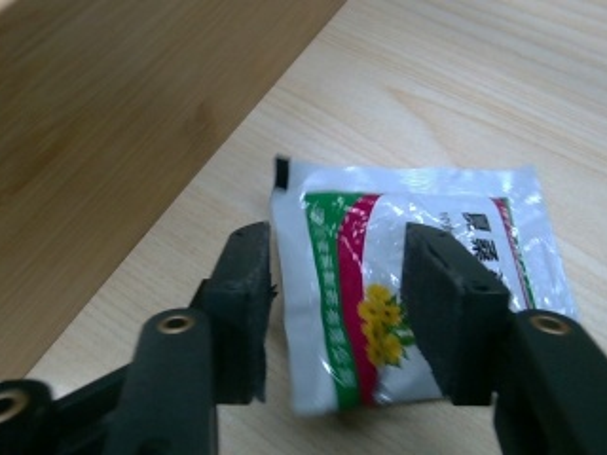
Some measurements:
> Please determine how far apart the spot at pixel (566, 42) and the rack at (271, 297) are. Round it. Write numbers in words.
Not in this picture
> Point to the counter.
(564, 114)
